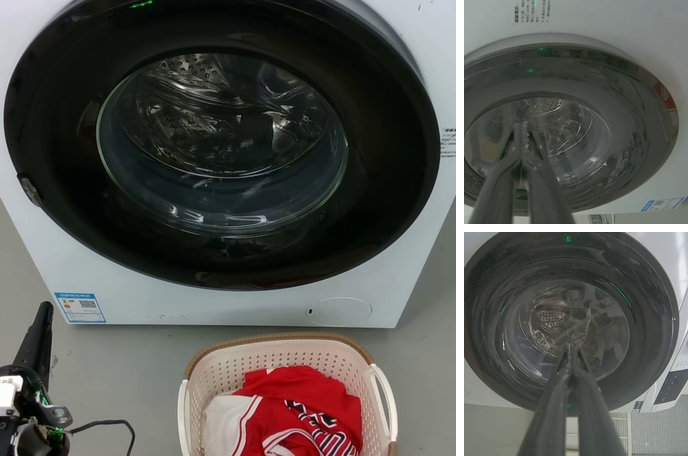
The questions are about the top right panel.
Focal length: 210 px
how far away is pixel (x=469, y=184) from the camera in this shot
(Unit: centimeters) I'd estimate 42.8 centimeters.
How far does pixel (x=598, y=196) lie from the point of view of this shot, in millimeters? About 545 millimeters.
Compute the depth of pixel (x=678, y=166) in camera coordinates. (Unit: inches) 23.3 inches from the camera.
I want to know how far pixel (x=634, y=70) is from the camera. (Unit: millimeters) Depth: 303 millimeters.
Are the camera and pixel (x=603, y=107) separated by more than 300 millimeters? yep
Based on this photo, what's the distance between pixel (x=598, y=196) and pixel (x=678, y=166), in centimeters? Around 21.4 centimeters, point to point.
